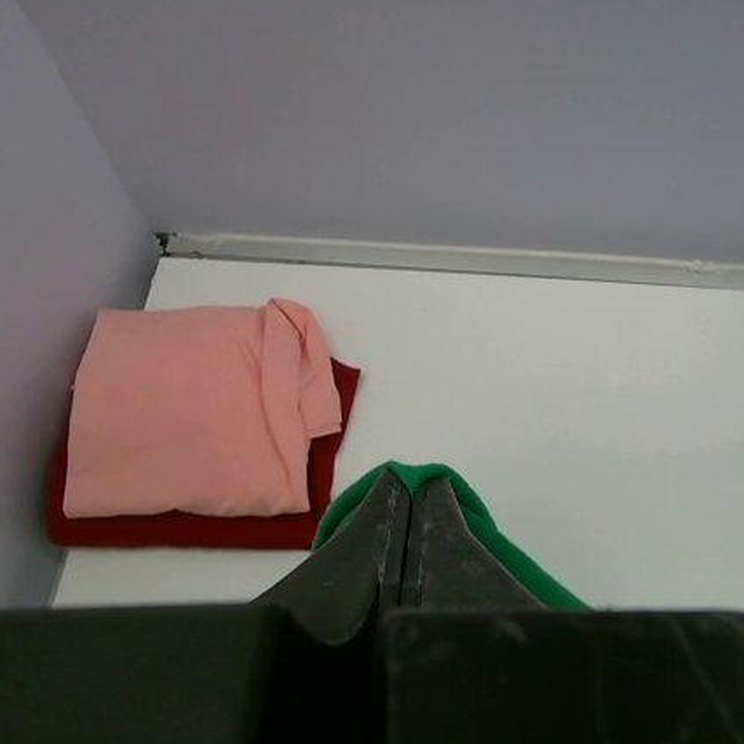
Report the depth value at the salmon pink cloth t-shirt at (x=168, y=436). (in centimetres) The depth is 59.5 centimetres.
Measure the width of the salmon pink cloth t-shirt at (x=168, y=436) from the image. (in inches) About 9.1 inches, judging by the image.
